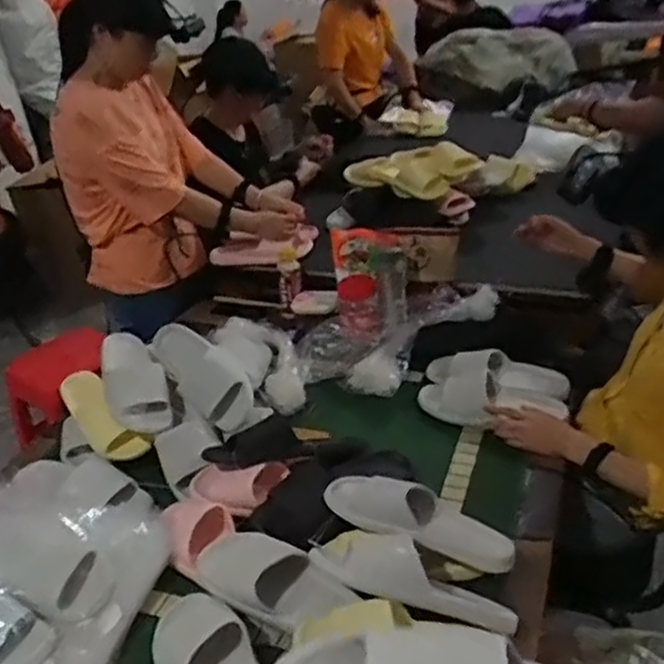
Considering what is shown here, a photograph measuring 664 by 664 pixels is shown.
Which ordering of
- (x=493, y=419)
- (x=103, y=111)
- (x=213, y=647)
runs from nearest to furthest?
(x=213, y=647) < (x=493, y=419) < (x=103, y=111)

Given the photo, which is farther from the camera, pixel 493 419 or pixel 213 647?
pixel 493 419

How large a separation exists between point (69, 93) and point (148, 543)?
45.01 inches

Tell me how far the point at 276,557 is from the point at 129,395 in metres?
0.46

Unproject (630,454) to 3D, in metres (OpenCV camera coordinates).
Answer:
(0.502, 0.207, 1.166)

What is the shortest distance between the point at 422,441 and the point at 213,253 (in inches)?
35.17

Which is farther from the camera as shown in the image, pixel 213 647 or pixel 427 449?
pixel 427 449

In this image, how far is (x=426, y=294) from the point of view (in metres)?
1.73

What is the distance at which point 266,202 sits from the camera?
213.0 centimetres

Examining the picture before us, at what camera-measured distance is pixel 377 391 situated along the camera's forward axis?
153.1 centimetres

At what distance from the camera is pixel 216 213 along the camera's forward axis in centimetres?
190.7

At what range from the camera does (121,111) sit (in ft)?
5.53

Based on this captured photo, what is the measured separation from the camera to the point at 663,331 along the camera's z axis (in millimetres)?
1284

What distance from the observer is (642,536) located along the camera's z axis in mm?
1326

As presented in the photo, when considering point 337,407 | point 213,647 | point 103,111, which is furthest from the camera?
point 103,111

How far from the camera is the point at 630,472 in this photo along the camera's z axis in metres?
1.17

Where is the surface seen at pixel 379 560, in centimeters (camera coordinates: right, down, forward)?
(6.2, 29.7, 90.0)

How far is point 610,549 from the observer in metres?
1.33

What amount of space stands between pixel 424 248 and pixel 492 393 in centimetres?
45.1

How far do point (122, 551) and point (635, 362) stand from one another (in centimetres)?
96.6

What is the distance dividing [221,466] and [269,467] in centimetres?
8.3

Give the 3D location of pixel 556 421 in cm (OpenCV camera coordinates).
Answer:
(43.6, 17.4, 134.3)

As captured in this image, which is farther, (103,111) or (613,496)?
(103,111)
